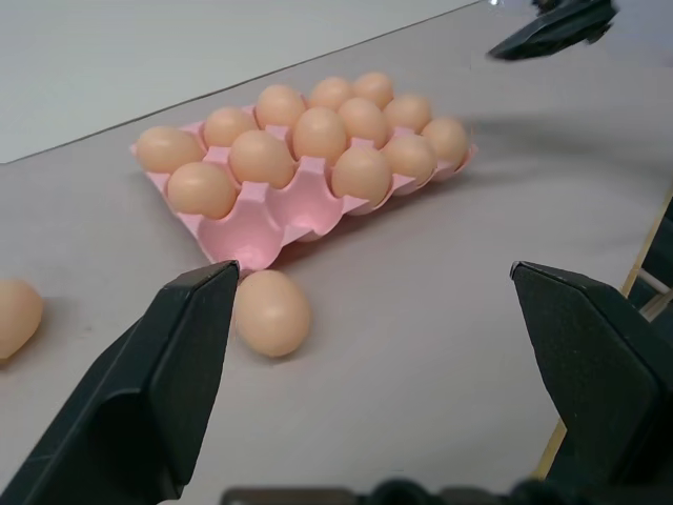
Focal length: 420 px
What is the distance between point (425,269) and point (41,241), measured point to point, in cm?
=> About 24 centimeters
What's the z-distance of point (242,136) from the camera, in cm?
=> About 27 centimeters
distance from camera to point (41,241), in cm?
=> About 25 centimeters
what depth is point (200,132) at
[cm]
=> About 30 centimeters
What's the z-distance of point (425,269) from the camera, in cm?
=> About 27 centimeters
Give me the depth of point (493,138). [cm]
=> About 39 centimeters
From point (18,236), how far is point (493,138), in cm?
=> About 38 centimeters
What depth would a depth sensor at the camera report for point (163,189), in cm?
=> About 25 centimeters
